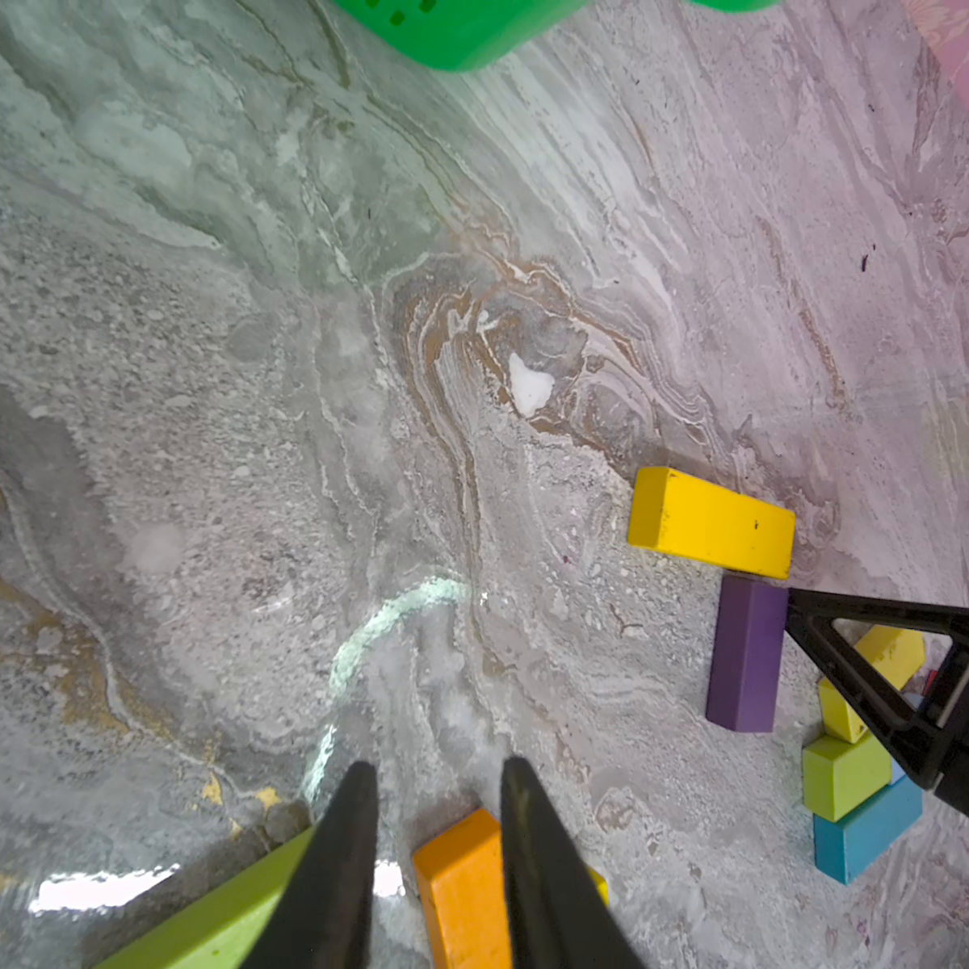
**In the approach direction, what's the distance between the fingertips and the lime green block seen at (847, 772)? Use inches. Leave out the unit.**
4.7

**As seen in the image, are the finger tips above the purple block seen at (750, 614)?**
no

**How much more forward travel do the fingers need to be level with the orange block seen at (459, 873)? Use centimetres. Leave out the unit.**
3.2

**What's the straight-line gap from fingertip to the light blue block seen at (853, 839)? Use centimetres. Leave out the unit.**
30.5

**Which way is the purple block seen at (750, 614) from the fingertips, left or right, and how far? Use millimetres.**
right 133

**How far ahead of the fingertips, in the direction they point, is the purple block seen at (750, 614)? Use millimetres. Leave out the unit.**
121

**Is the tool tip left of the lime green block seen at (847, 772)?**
yes

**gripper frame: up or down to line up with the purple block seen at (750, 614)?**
down

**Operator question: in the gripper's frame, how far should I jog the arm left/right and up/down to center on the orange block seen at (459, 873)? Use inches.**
right 0.2 and down 3.3

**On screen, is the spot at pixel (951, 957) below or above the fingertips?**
below

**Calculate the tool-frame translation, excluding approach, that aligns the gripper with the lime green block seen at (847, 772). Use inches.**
right 8.1 and down 6.3

